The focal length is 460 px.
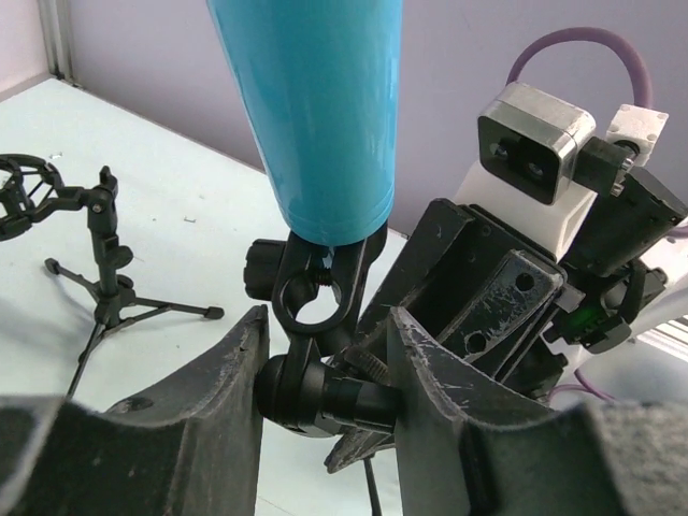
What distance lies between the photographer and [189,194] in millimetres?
650

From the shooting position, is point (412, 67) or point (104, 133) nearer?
point (412, 67)

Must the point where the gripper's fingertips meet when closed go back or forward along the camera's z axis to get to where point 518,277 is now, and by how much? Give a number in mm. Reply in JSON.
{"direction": "forward", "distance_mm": 46}

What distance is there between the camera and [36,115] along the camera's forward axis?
2.161 ft

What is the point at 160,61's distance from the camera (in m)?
0.723

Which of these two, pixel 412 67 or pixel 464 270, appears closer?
pixel 464 270

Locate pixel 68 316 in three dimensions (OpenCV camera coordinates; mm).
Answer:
(-289, 61, 477)

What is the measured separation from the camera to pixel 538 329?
215mm

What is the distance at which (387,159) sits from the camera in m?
0.116

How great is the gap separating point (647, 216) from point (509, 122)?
109 mm

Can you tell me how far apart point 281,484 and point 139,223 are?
36.3 cm

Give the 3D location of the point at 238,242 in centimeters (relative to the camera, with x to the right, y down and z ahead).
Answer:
(-14.2, -2.1, 61.6)

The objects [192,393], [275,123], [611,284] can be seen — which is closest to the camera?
[192,393]

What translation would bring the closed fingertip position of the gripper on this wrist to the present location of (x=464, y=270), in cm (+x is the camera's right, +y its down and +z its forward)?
(6.1, -1.3, 7.2)

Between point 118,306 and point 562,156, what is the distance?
0.411 meters

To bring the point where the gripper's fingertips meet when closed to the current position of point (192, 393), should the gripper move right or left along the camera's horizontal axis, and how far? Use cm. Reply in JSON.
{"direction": "left", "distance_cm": 2.2}

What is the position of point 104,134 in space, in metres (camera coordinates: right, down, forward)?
(-0.354, -0.182, 0.676)

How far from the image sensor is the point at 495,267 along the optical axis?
0.695ft

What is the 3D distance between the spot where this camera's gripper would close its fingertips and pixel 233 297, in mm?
429

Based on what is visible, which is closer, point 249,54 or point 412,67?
point 249,54

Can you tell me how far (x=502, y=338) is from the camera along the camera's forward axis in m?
0.196

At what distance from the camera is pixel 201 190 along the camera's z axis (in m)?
0.661

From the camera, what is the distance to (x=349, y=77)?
0.093 metres

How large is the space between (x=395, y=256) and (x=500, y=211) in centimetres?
47.0

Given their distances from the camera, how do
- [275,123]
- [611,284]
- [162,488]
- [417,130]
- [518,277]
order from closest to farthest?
[162,488], [275,123], [518,277], [611,284], [417,130]

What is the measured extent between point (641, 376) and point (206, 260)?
643mm

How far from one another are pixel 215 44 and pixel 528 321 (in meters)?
0.649
